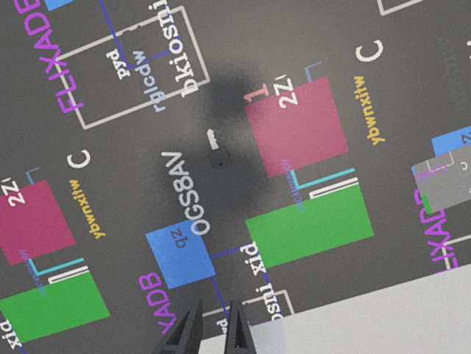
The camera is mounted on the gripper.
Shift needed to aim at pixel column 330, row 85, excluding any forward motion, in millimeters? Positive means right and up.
[+82, +73]
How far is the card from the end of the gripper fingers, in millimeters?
324
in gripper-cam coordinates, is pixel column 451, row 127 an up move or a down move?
up
